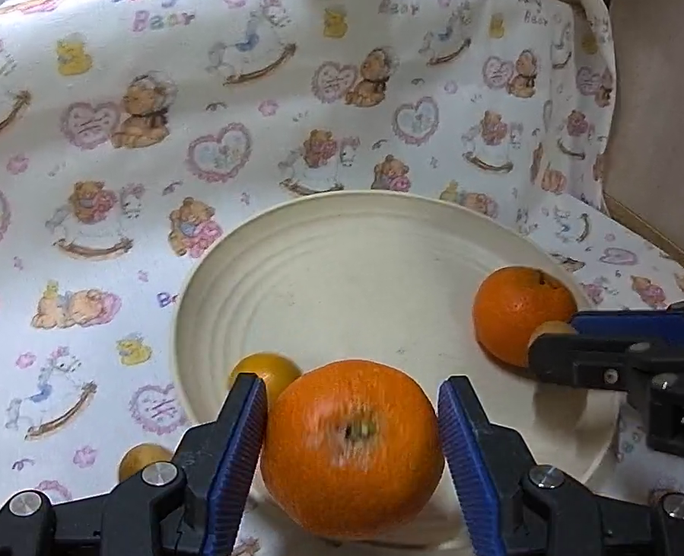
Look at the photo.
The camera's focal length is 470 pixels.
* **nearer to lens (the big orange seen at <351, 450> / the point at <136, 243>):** The big orange seen at <351, 450>.
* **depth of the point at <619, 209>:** 14.6 in.
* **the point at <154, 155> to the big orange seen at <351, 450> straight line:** 7.0 in.
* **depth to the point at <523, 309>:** 7.5 in.
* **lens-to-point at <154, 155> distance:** 8.5 in.
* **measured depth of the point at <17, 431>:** 6.2 in.
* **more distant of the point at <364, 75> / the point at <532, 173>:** The point at <532, 173>.
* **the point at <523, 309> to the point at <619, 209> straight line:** 10.3 in.
